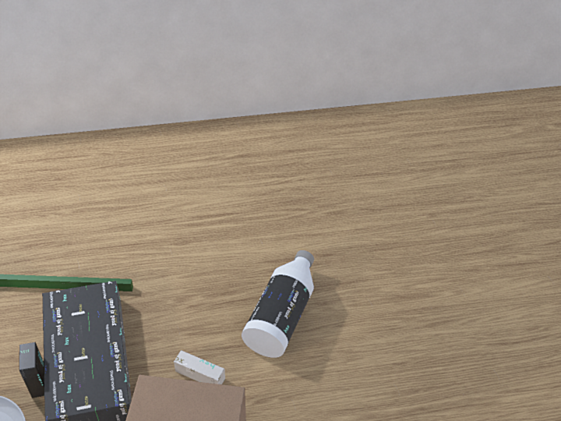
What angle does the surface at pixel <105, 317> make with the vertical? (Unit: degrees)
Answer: about 90 degrees
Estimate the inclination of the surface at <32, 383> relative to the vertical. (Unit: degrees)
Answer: about 0 degrees
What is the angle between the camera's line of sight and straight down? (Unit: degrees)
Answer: about 42 degrees
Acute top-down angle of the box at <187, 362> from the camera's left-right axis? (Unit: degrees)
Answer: about 25 degrees
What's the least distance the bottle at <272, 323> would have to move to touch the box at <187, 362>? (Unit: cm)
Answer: about 5.8 centimetres
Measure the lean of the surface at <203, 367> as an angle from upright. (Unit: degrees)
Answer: about 90 degrees
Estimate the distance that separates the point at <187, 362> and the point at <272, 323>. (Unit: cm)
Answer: about 13.5 centimetres
